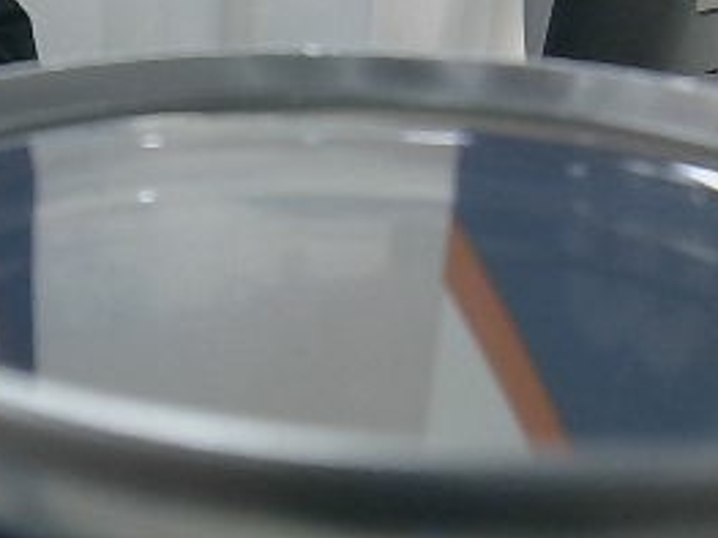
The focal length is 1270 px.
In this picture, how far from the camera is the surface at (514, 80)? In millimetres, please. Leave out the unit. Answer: 220
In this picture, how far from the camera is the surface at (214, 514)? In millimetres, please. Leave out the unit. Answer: 127
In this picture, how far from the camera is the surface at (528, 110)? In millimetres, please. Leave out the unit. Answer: 217
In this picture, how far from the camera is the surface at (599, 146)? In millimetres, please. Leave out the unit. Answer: 218
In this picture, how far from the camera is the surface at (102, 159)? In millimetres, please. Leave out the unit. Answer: 227
